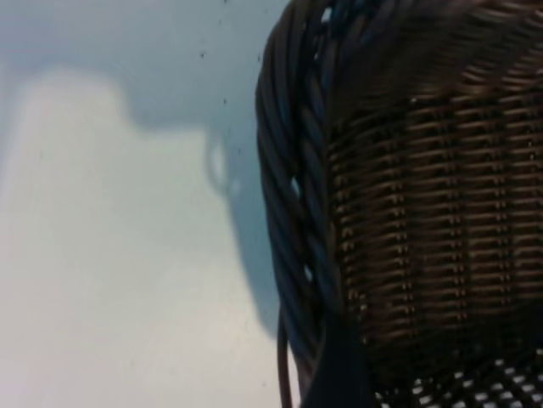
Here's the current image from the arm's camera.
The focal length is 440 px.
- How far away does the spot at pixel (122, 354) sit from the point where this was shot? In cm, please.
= 19.3
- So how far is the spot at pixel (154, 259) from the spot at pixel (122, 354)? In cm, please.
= 4.5
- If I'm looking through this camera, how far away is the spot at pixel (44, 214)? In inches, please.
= 6.9
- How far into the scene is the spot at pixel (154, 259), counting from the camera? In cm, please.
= 18.8
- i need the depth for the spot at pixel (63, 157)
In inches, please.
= 6.8
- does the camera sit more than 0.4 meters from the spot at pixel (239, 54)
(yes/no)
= No
